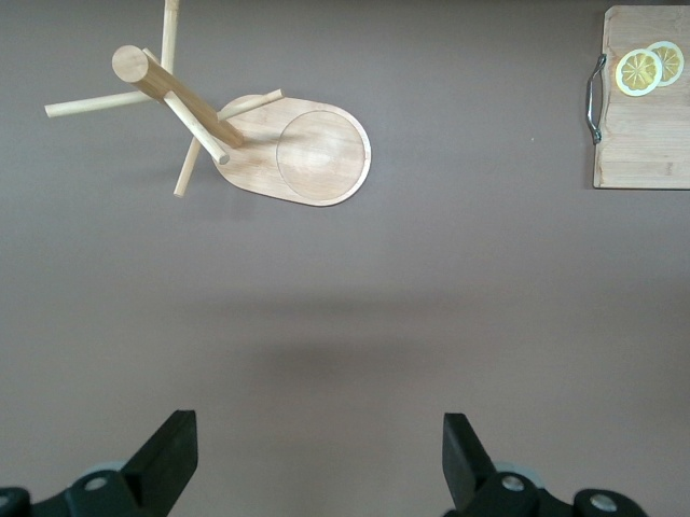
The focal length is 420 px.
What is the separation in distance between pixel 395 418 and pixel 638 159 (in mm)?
498

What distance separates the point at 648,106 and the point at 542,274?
10.29 inches

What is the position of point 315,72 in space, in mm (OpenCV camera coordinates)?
(-44, -255, 557)

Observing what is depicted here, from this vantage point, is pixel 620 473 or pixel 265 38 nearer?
pixel 265 38

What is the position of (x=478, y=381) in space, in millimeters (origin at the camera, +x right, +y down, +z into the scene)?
(191, 176, 615)

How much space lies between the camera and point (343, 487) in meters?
0.63

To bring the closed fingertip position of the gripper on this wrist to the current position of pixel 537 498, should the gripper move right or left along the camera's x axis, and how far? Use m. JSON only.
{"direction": "right", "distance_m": 0.056}

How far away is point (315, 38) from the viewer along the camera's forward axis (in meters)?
0.55

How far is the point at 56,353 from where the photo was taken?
596 millimetres

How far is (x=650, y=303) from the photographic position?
1.985 feet

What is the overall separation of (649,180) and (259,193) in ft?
1.76

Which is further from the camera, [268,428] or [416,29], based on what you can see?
[268,428]

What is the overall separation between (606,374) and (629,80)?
41.5 centimetres

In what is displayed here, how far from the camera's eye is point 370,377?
610 mm

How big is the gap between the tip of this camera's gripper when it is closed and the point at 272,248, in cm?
43.9

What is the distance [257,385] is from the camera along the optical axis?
608 millimetres

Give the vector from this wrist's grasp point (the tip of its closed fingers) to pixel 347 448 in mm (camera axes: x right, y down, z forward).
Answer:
(9, 216, 459)

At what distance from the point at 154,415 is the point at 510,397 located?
0.53 m

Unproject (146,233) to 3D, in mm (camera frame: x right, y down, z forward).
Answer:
(-282, -41, 579)

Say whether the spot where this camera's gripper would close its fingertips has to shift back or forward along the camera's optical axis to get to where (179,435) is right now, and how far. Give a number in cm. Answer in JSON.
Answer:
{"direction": "back", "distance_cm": 3.0}

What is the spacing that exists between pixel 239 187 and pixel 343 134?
0.522ft

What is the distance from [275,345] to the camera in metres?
0.60

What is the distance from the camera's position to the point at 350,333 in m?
0.60

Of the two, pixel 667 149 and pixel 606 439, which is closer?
pixel 667 149

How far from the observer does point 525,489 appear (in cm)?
10.1
